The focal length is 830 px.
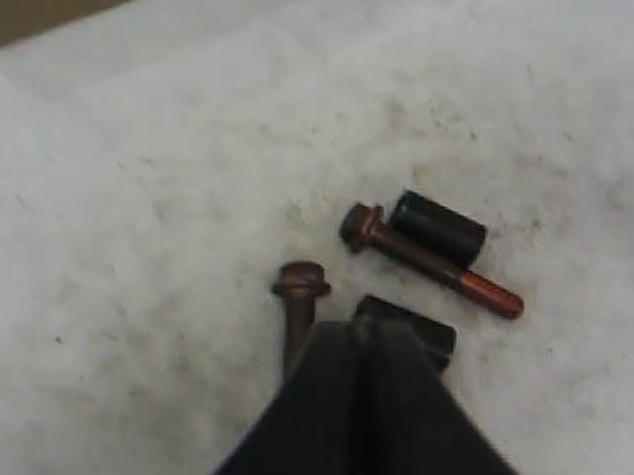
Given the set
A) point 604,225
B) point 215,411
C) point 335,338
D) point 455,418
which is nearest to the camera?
point 455,418

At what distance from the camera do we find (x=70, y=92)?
0.30 meters

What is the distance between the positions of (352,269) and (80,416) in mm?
103

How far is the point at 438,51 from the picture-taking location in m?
0.36

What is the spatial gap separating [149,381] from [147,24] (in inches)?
5.47

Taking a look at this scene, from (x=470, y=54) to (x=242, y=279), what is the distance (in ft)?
0.49

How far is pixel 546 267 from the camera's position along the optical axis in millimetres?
327

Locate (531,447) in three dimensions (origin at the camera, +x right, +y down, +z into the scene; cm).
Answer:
(7.4, 7.2, 29.7)

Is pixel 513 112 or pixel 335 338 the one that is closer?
pixel 335 338

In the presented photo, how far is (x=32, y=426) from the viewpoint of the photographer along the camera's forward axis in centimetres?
25.7

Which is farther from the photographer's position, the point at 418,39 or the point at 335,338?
the point at 418,39

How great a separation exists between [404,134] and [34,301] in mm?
152

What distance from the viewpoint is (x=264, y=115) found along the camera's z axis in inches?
12.60

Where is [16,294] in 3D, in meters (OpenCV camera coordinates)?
(-0.094, 0.017, 0.270)

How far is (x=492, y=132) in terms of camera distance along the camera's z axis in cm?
34.6

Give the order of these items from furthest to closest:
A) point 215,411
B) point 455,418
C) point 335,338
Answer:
point 215,411 → point 335,338 → point 455,418

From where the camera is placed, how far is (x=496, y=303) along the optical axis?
0.31 meters

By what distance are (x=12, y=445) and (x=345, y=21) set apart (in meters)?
0.20

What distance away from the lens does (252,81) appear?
325 mm

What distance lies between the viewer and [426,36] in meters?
0.36

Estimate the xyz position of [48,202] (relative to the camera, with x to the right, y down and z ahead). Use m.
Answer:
(-0.090, -0.012, 0.284)

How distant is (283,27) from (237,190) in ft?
0.26
